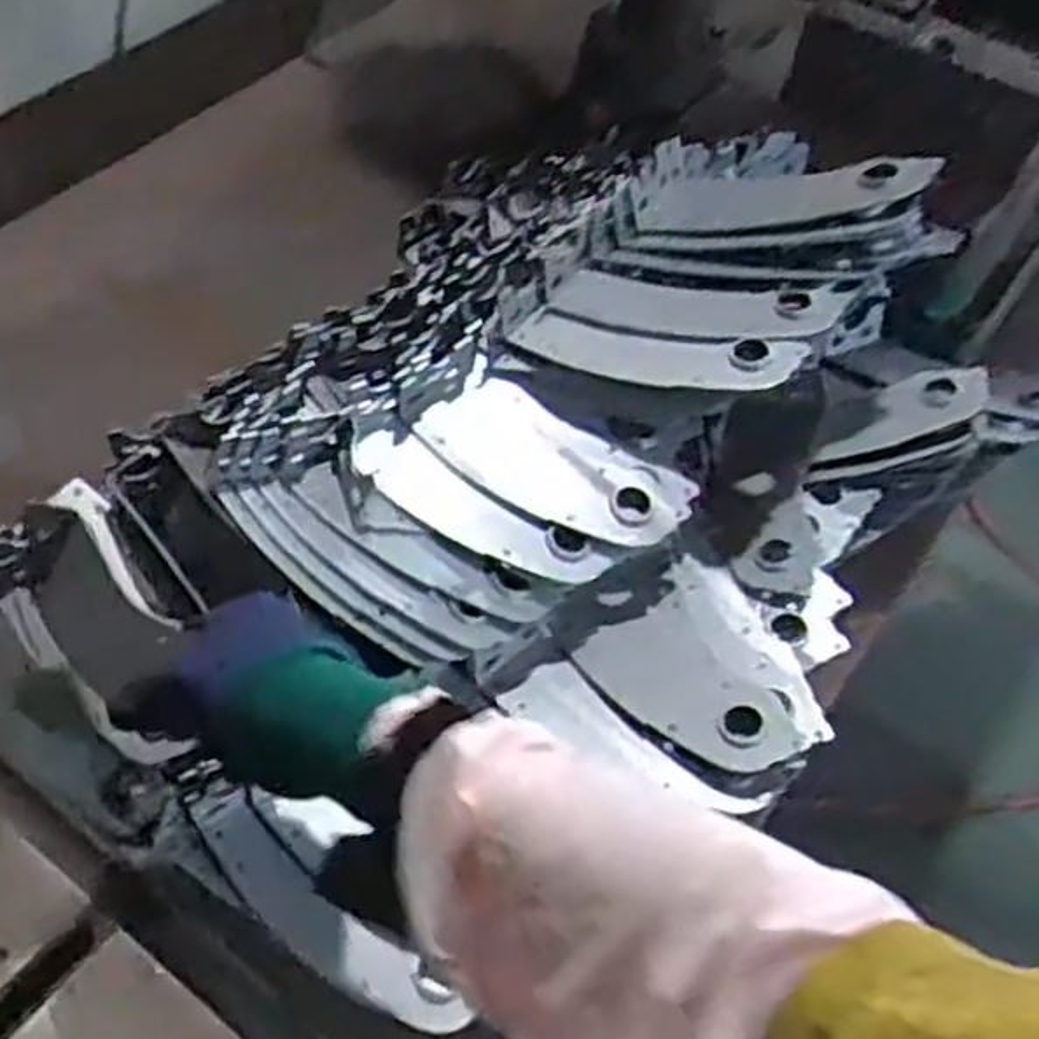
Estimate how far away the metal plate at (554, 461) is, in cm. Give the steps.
Opposite edges: (439, 403), (670, 530)
Real size ≈ 16.6 cm
Size in pixels = √((670 − 439)² + (530 − 403)²) = 264 px
Focal length ≈ 1190 px
Depth = focal length × real size / size in pixels = 1190 × 16.6 / 264 = 74.8 cm
